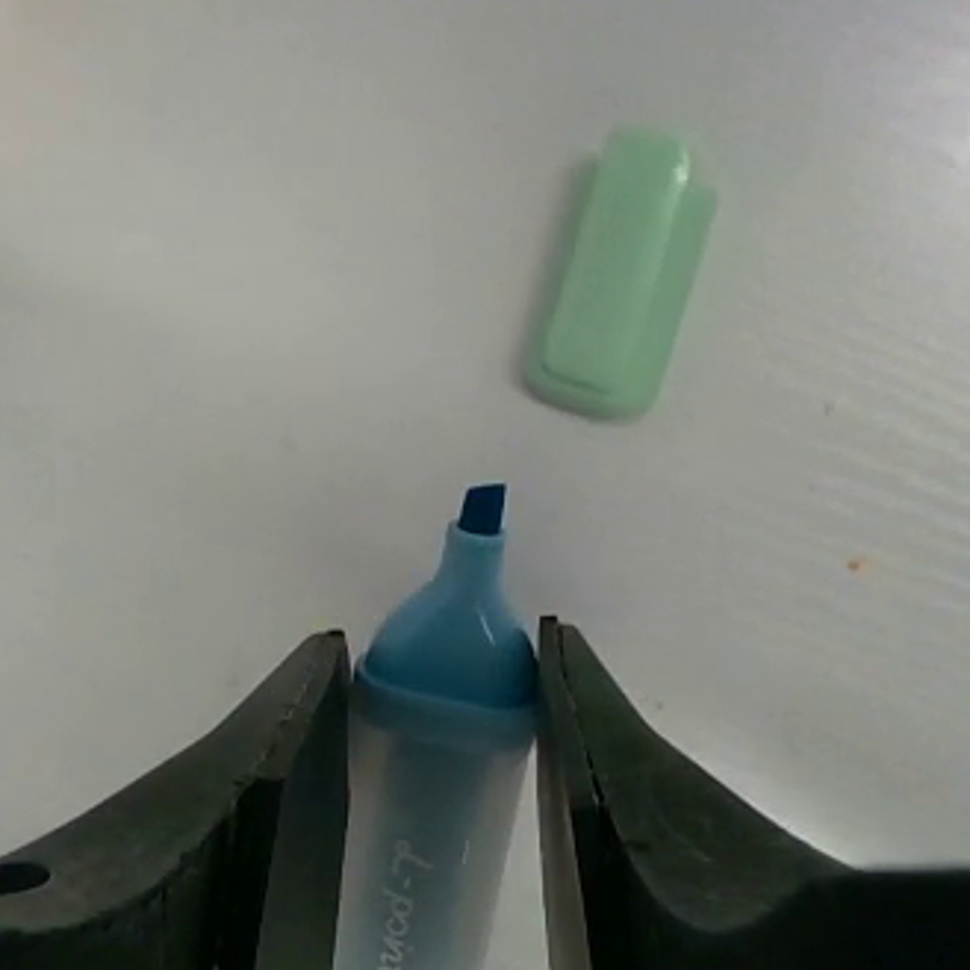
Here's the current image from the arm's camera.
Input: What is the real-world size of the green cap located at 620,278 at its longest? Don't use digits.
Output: forty-six millimetres
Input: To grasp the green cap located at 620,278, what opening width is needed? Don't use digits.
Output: twenty-three millimetres
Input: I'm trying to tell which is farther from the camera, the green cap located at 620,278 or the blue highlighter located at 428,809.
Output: the green cap
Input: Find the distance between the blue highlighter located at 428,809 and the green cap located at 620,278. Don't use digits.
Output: eighty-nine millimetres
